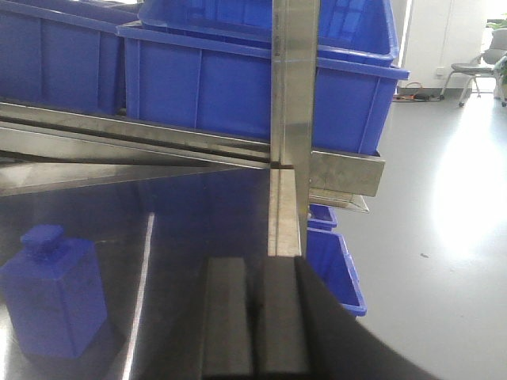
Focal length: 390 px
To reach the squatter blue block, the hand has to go left.
